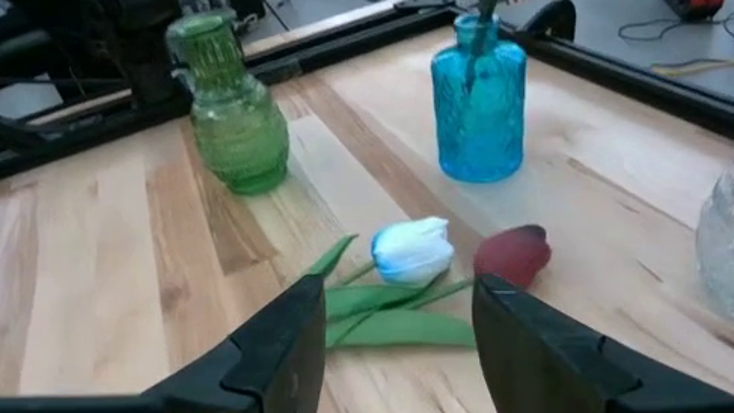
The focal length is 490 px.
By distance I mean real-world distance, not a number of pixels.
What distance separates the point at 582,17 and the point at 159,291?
10.035 ft

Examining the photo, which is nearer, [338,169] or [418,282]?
[418,282]

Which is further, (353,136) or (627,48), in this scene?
(627,48)

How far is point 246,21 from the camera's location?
3.416 m

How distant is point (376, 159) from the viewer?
407mm

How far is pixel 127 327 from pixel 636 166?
0.358 metres

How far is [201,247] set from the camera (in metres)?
0.353

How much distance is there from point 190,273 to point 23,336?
11.3 cm

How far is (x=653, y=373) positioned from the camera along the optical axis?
0.063 meters

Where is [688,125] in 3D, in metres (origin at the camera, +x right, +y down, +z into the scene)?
(0.242, -0.061, 0.371)

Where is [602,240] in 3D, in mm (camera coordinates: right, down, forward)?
(141, 20, 294)

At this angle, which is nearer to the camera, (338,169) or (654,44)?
(338,169)

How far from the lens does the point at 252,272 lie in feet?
1.059

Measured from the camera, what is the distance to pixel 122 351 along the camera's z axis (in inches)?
11.26

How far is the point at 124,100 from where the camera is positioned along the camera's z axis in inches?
22.41

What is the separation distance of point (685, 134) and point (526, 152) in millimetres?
113

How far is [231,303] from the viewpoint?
0.303m

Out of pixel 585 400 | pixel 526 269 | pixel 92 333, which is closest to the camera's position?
pixel 585 400

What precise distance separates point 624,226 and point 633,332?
80 mm

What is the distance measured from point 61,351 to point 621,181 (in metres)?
0.381

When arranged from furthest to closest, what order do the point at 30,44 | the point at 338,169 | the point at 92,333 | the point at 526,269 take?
the point at 30,44 > the point at 338,169 > the point at 92,333 > the point at 526,269

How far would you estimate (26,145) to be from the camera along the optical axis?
49.3 centimetres

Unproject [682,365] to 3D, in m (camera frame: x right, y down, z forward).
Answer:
(0.145, 0.073, 0.225)
